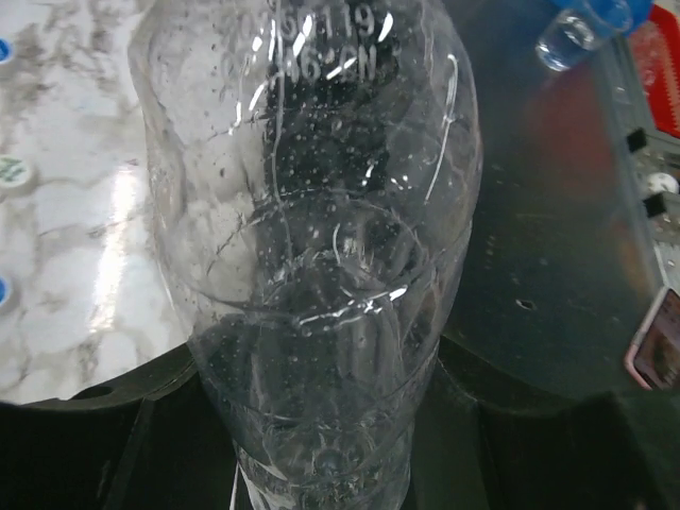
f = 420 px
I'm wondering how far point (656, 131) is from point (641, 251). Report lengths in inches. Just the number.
9.0
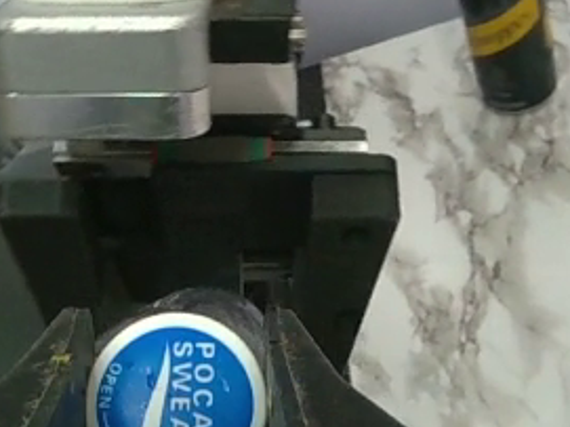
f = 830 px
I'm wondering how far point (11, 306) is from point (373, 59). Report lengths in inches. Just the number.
14.7
